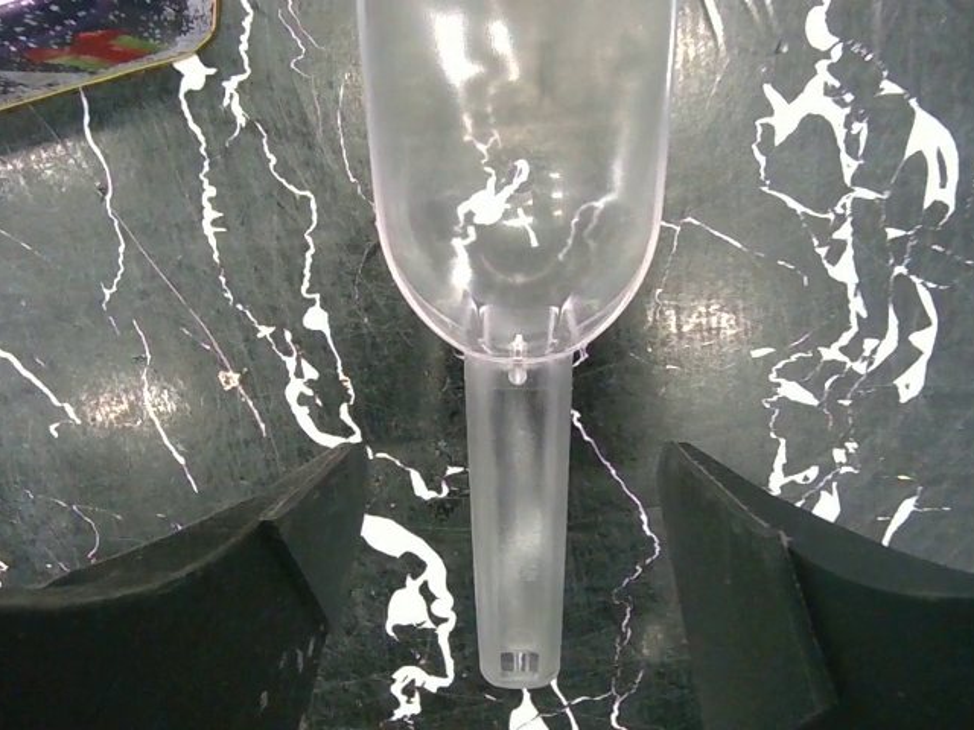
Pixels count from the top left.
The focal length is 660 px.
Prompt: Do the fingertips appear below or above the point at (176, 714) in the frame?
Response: Above.

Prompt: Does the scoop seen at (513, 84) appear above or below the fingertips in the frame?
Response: Above.

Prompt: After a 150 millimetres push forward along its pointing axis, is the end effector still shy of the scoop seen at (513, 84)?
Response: No.

